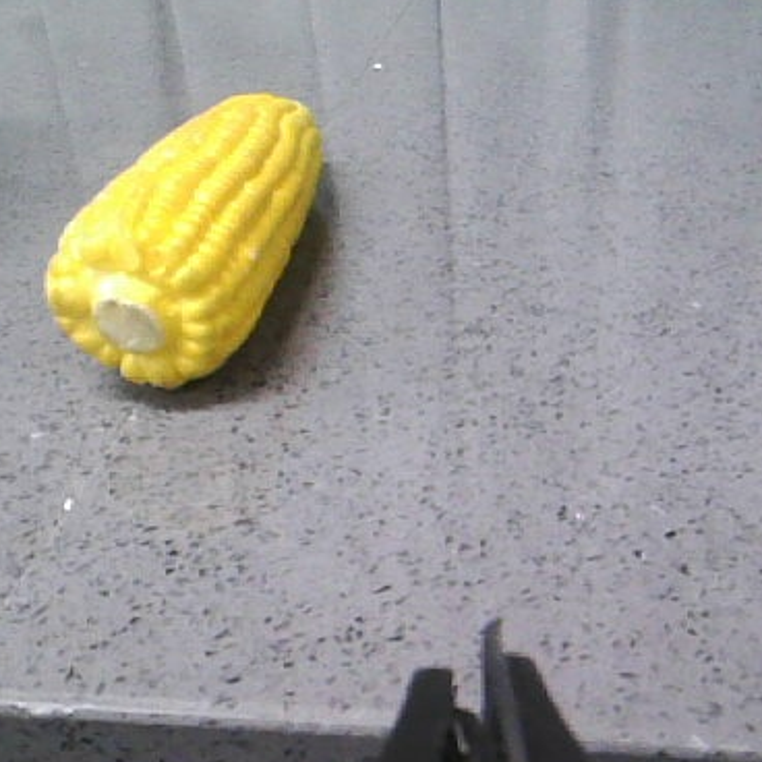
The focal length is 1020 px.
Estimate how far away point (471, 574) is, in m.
0.210
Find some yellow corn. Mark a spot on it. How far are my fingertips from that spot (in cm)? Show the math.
Where the fingertips would meet: pixel (483, 742), depth ≈ 11.7 cm
Yellow corn: pixel (162, 274), depth ≈ 24.5 cm
Ahead = object depth - fingertip depth = 24.5 - 11.7 = 12.8 cm
Right of the fingertips ≈ -7.4 cm
Down from the fingertips ≈ -7.7 cm
Total distance = sqrt(ahead^2 + right^2 + down^2) = sqrt(12.8^2 + (-7.4)^2 + (-7.7)^2) = 16.7 cm
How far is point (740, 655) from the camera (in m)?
0.190
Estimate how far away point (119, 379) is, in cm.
27.8
